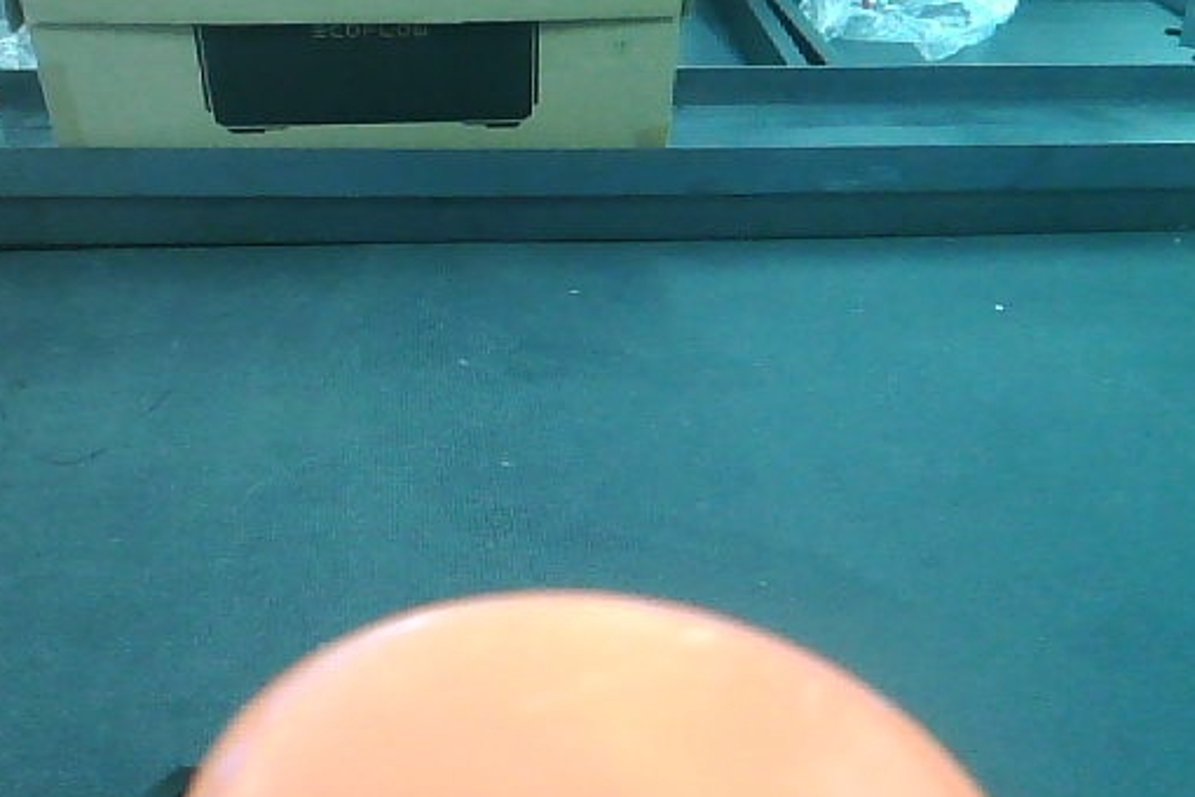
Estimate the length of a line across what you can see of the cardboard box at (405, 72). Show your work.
Physical span: about 45.5 cm
Edge pixels: (41, 72), (673, 72)
Apparent span = 673 - 41 = 632 px
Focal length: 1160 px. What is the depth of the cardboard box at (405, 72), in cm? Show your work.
Depth = focal length * physical span / apparent span = 1160 * 45.5 / 632 = 83.5 cm
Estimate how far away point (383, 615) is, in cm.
59.7
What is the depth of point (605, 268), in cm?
89.4
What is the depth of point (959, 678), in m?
0.578
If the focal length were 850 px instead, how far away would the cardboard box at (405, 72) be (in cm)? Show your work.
Depth = focal length * physical span / apparent span = 850 * 45.5 / 632 = 61.2 cm
